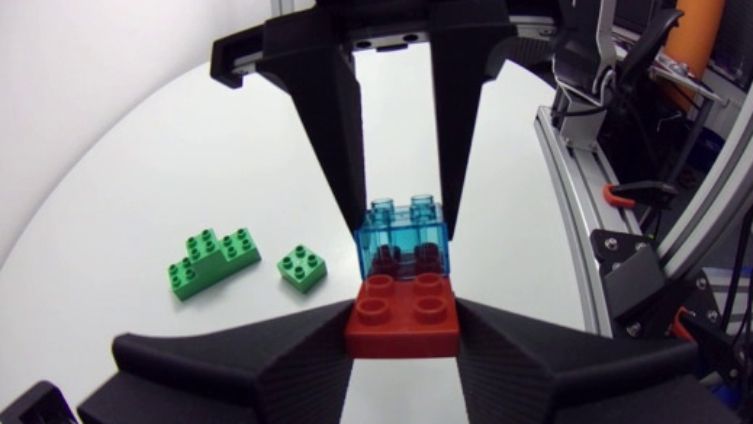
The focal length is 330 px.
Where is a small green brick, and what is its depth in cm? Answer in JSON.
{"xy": [299, 266], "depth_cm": 27.0}
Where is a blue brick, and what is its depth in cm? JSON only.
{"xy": [401, 240], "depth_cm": 11.8}
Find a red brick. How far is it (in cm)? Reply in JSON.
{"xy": [405, 314], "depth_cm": 9.3}
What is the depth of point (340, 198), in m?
0.118
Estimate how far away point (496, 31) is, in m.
0.096
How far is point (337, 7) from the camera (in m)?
0.106
